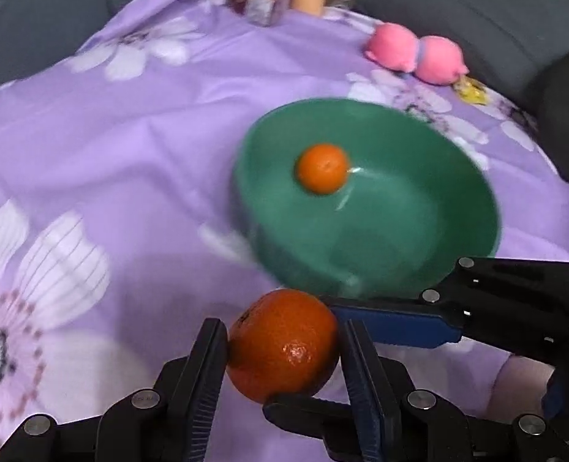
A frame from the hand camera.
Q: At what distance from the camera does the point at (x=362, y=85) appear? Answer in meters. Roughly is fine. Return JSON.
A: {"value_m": 0.48}
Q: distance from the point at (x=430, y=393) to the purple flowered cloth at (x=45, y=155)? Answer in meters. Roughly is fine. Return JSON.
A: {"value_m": 0.39}
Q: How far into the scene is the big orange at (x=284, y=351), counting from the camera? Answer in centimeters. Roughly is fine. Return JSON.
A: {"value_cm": 11}
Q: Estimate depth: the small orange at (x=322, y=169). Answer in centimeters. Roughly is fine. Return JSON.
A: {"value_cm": 33}
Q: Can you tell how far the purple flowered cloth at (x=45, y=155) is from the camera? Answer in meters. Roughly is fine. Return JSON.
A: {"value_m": 0.33}
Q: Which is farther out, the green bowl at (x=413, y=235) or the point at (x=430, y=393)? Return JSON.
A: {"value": "green bowl at (x=413, y=235)"}
